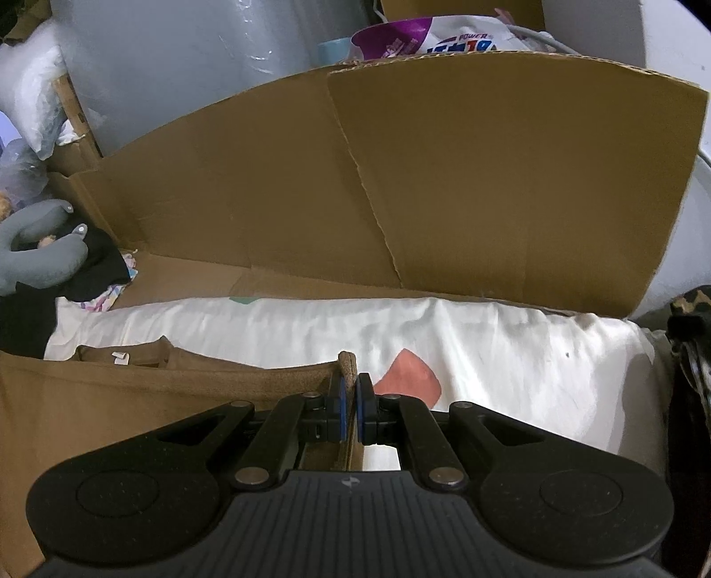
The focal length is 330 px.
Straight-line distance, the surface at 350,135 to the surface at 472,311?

Looks like 0.161 m.

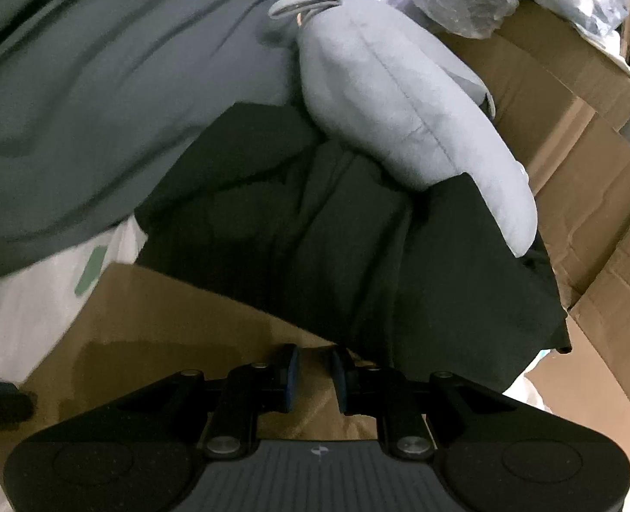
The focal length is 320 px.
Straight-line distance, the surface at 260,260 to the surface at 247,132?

Looks like 0.103 m.

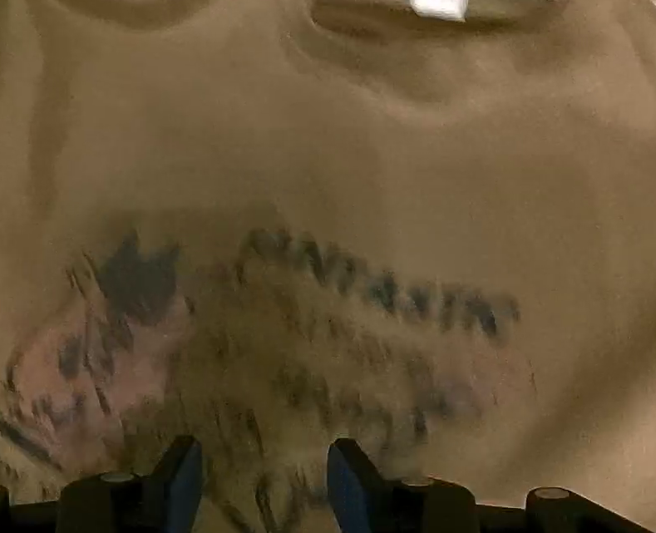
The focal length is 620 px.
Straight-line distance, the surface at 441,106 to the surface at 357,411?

Looks like 0.136 m.

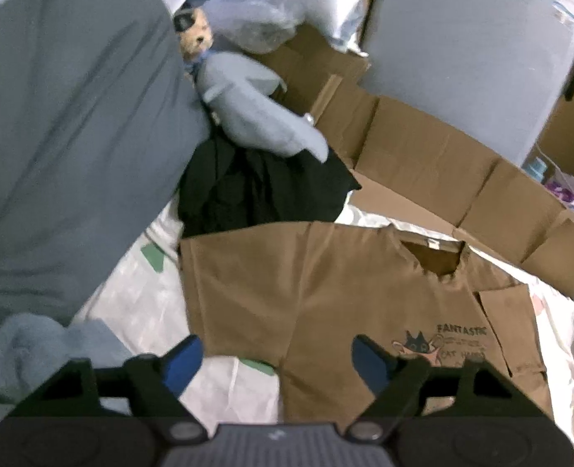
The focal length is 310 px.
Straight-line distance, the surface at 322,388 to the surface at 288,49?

Looks like 0.635 m.

